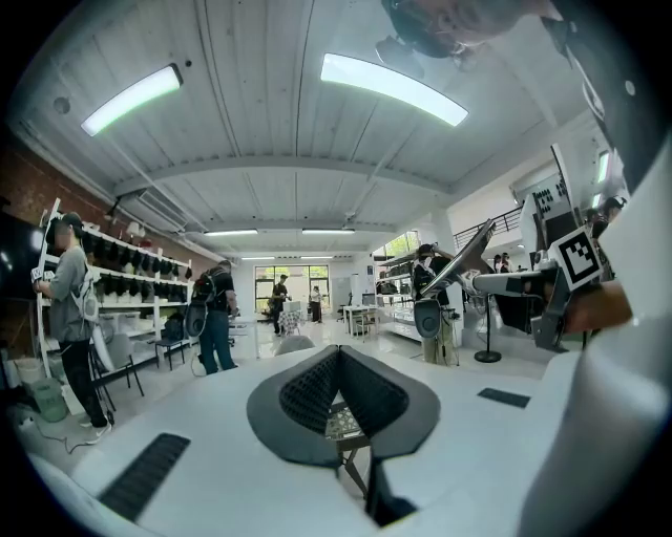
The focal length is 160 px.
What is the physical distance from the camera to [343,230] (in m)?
3.450

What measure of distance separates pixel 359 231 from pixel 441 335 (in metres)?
3.047

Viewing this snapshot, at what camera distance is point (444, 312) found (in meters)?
1.573

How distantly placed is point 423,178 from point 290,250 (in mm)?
4207

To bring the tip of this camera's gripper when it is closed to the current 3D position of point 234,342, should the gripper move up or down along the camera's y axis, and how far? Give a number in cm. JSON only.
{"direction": "down", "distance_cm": 177.1}

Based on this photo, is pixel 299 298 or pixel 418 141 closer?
pixel 418 141

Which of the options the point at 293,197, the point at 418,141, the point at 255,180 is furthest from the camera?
the point at 293,197

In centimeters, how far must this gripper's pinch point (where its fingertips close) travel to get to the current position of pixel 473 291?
25.2

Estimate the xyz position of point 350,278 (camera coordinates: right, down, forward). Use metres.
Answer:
(0.528, 0.393, 5.773)

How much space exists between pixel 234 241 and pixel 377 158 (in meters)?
4.444

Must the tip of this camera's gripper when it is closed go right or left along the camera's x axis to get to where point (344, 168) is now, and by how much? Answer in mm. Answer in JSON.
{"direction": "right", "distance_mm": 111}

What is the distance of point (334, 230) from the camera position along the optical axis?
341.8cm

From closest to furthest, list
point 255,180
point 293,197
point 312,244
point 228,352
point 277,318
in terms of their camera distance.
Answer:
point 228,352, point 255,180, point 293,197, point 277,318, point 312,244

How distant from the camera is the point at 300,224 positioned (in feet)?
11.639

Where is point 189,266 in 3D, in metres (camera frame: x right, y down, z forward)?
(-3.283, -0.020, 2.804)

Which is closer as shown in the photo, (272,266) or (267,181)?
(267,181)

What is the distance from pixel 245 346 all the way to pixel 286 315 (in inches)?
47.83

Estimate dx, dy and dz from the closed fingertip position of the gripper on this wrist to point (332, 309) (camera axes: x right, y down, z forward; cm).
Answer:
(-13.3, 146.7, 545.7)

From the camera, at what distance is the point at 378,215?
3.576 meters

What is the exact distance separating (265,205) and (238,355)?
296.3 cm

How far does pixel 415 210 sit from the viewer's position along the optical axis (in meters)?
3.322

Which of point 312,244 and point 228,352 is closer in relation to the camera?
point 228,352

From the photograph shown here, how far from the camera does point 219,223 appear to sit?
3121 mm

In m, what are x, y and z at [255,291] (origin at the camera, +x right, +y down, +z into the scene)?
(-2.917, 0.849, 5.366)

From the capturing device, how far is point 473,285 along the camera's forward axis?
0.716ft

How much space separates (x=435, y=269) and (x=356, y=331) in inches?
104.35

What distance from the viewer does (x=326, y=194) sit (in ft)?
8.744
